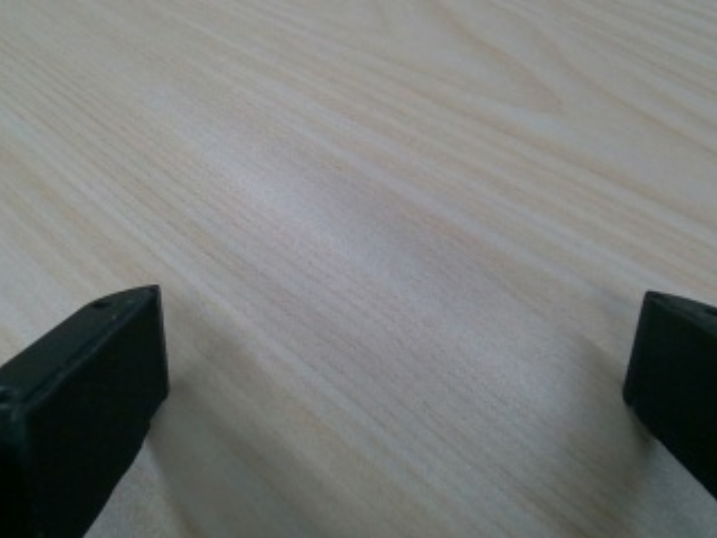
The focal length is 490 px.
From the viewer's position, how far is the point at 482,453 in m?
0.09

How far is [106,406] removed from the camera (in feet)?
0.21

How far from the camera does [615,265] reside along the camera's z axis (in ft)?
0.37

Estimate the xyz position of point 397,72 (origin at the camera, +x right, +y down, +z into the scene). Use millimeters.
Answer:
(11, -56, 139)

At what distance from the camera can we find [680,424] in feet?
0.24

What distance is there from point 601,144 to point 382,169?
59 mm

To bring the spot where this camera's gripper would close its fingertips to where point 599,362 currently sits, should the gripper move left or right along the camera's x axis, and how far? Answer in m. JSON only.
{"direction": "right", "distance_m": 0.044}

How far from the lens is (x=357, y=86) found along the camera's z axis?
0.14 m

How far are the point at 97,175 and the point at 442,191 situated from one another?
8.7 cm

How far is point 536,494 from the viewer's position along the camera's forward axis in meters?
0.09

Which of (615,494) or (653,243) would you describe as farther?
(653,243)

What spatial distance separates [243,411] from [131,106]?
90 mm

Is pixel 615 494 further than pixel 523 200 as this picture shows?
No

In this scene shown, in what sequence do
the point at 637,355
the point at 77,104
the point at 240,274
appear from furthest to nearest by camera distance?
the point at 77,104 > the point at 240,274 > the point at 637,355

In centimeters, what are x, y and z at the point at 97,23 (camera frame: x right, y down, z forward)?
(-8.0, -7.6, 14.7)

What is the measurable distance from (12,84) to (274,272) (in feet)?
0.33

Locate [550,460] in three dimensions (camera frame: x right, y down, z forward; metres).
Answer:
(0.037, 0.037, 0.094)

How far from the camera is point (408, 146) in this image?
0.13 m

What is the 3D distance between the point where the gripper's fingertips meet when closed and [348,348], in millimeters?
16

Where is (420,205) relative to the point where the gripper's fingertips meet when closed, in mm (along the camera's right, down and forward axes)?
(9, -22, 7)

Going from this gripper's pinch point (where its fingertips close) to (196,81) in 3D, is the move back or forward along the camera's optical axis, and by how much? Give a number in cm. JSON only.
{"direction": "forward", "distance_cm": 2.4}

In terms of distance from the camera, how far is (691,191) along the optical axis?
0.12 m

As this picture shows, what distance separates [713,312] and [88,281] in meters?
0.12

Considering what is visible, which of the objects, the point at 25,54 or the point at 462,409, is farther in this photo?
the point at 25,54

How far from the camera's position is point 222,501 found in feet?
0.29

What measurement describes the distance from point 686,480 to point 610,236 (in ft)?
0.17

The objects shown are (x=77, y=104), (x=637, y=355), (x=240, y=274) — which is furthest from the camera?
(x=77, y=104)
